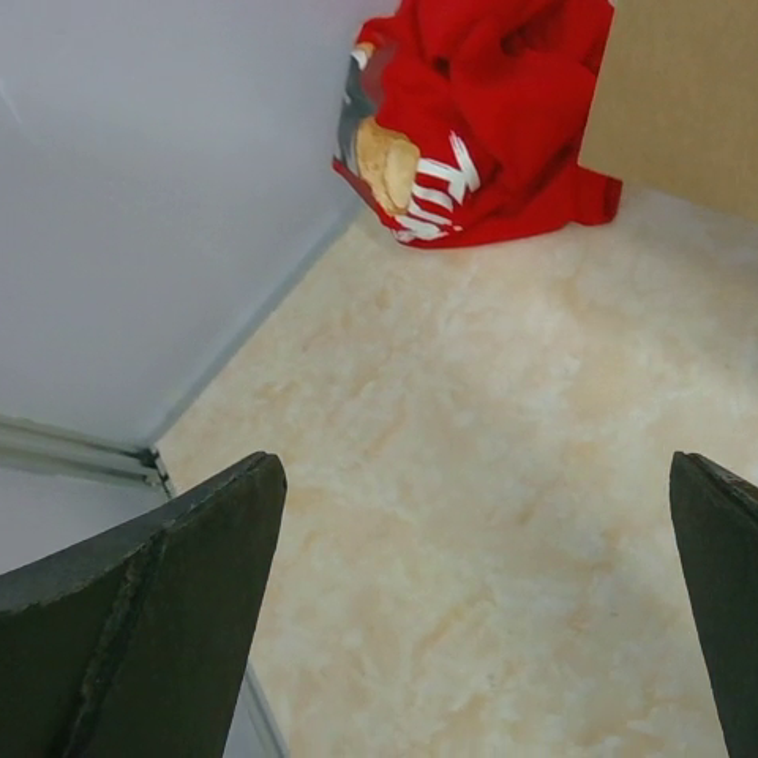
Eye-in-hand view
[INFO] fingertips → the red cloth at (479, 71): 383 millimeters
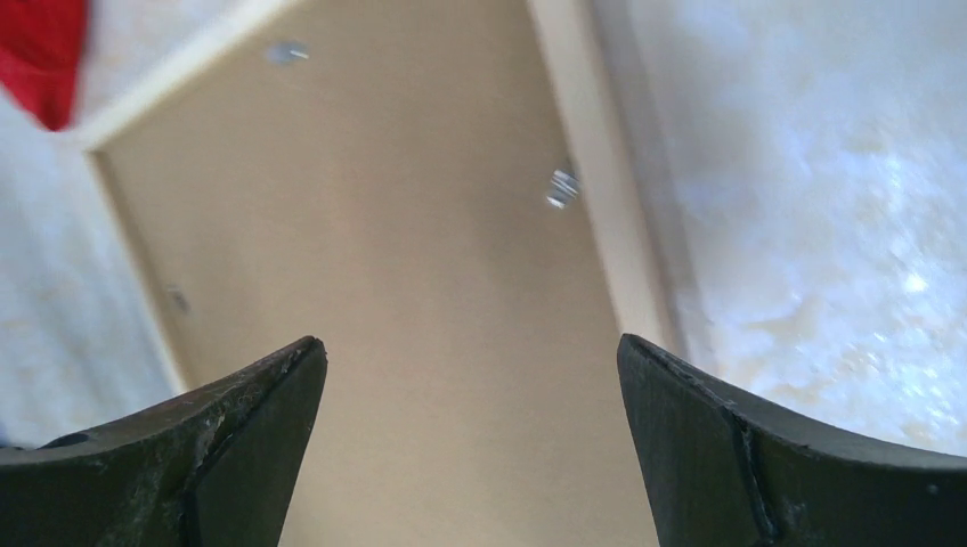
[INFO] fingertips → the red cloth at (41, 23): 357 millimeters
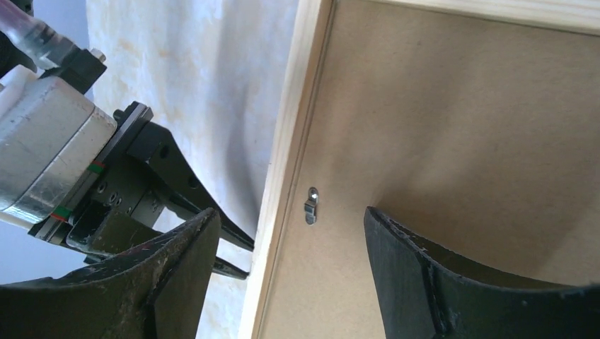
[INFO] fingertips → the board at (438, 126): 76 millimeters
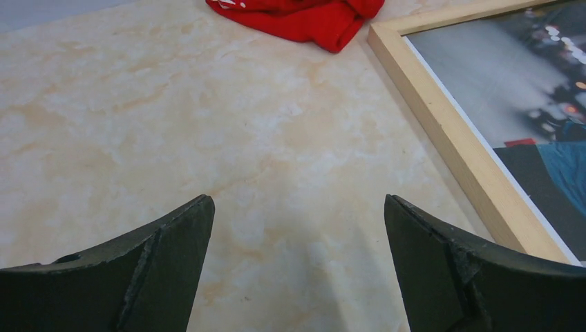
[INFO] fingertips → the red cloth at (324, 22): 224 millimeters
